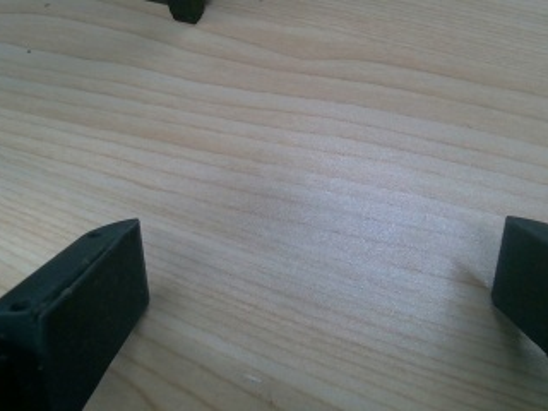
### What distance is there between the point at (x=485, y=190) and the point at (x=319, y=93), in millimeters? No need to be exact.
62 mm

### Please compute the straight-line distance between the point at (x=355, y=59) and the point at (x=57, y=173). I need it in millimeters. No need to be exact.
108 mm

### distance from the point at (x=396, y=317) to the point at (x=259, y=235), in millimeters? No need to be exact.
42 mm

